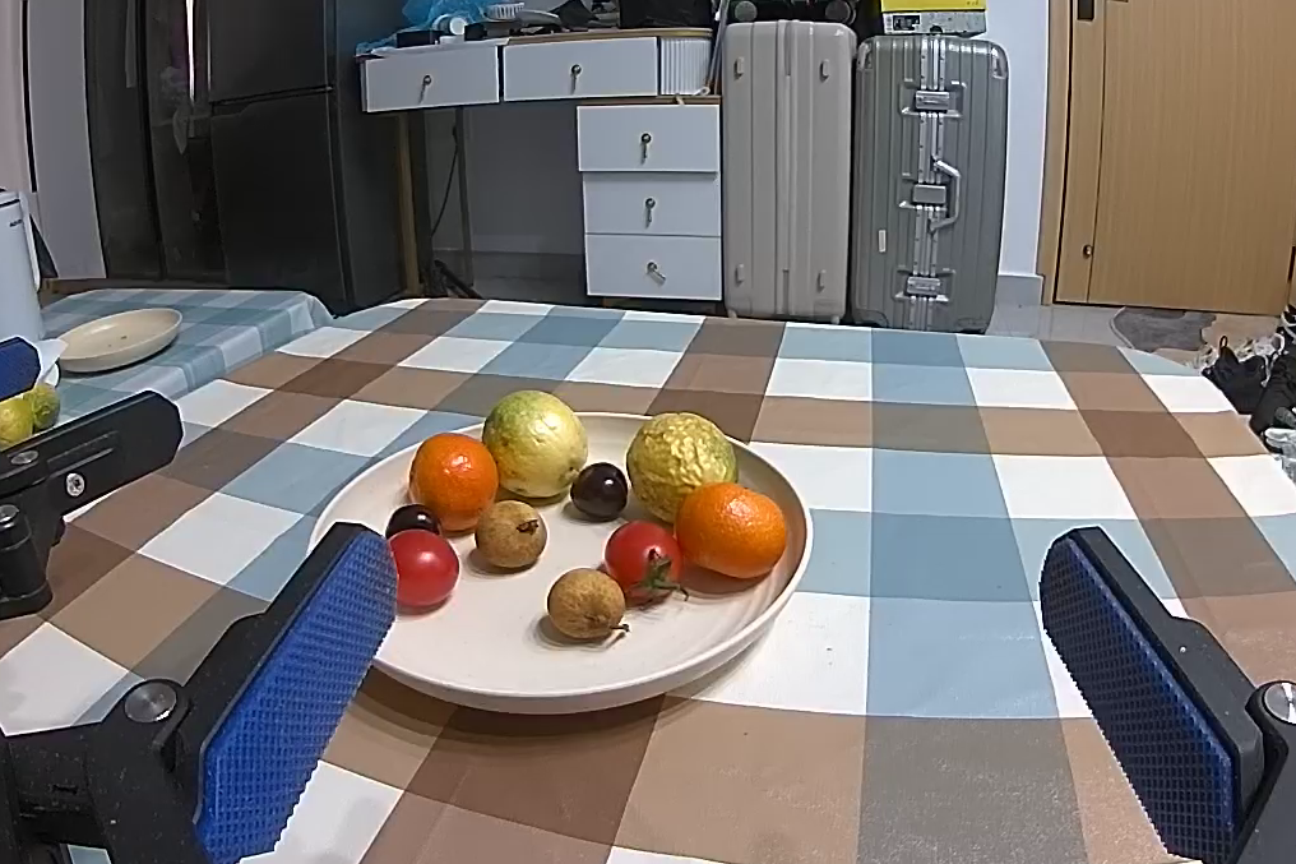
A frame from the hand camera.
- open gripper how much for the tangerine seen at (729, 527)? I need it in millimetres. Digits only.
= 42
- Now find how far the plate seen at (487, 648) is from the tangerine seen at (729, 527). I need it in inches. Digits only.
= 3.9
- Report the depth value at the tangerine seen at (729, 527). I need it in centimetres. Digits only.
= 28.2
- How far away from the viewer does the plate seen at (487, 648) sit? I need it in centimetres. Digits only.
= 25.2
